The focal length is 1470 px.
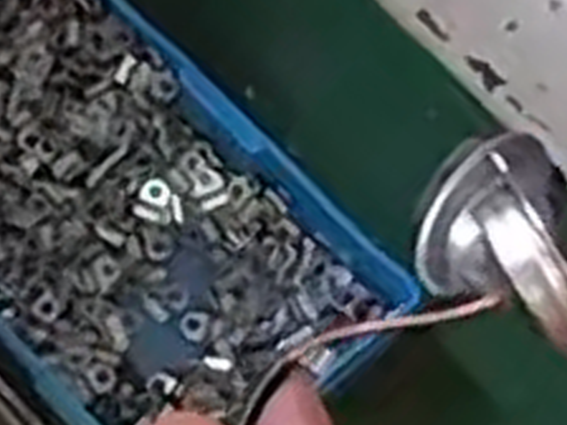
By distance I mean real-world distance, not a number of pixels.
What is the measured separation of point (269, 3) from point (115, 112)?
4.7 centimetres

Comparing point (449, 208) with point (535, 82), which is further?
point (535, 82)

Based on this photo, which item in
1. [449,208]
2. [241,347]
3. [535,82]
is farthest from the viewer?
[535,82]

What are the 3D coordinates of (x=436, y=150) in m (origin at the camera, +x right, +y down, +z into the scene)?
(0.033, -0.013, 0.328)

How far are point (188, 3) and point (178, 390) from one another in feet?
0.295

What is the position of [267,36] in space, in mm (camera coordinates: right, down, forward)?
(-4, -39, 335)

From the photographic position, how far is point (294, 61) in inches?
13.15

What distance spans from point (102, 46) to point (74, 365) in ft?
0.224

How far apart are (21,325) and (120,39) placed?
6.4 cm

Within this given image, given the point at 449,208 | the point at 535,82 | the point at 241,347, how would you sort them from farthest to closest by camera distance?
1. the point at 535,82
2. the point at 241,347
3. the point at 449,208

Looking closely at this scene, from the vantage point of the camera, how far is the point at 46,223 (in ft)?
1.016

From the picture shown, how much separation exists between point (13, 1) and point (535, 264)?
0.163 meters

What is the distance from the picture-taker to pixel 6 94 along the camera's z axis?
1.024ft

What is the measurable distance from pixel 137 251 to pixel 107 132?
0.086 ft

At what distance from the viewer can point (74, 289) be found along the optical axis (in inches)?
12.10

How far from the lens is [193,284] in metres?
0.311

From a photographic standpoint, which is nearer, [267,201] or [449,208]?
[449,208]

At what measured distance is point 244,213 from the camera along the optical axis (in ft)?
1.027

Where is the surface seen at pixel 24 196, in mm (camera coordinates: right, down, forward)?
(-55, -4, 312)

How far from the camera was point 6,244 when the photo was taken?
306mm

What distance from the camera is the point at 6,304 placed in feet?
0.986

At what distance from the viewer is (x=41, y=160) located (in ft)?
1.029
